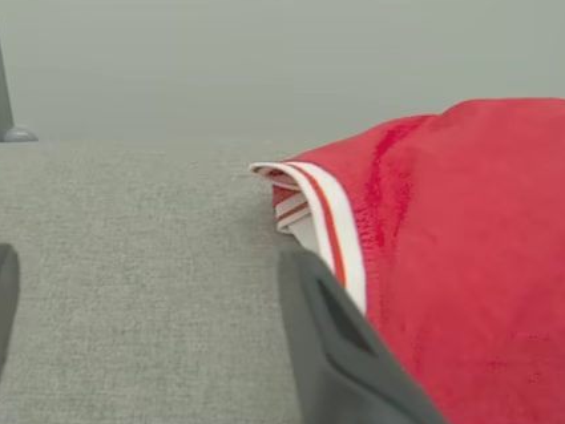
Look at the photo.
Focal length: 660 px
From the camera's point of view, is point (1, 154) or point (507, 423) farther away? Of point (507, 423) and point (1, 154), the more remote from the camera is point (1, 154).
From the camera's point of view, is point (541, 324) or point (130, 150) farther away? Of point (130, 150) and point (541, 324), the more remote from the camera is point (130, 150).
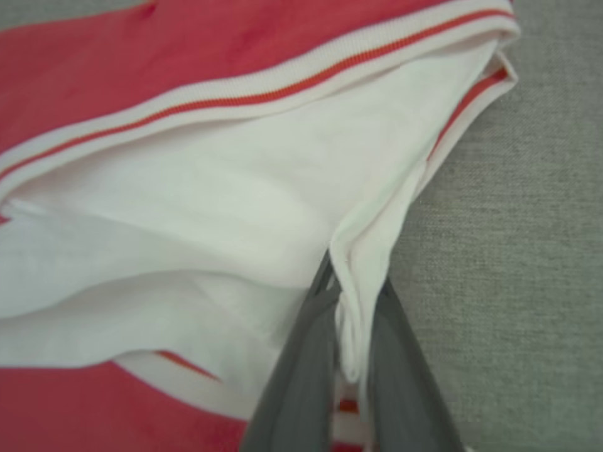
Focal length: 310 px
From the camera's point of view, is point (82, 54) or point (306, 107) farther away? Of point (306, 107) and point (82, 54), the more remote from the camera is point (82, 54).
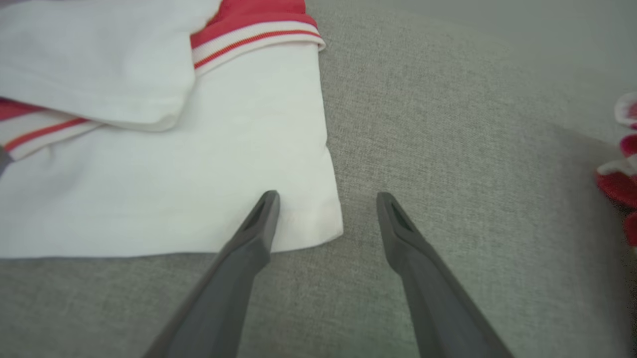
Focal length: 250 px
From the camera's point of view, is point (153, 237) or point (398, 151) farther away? Of point (398, 151) and point (153, 237), the more remote from the camera is point (398, 151).
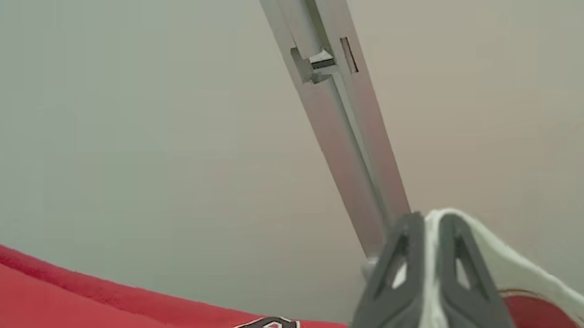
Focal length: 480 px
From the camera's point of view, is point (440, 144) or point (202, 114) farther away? Of point (202, 114) and point (440, 144), the more remote from the camera is point (202, 114).
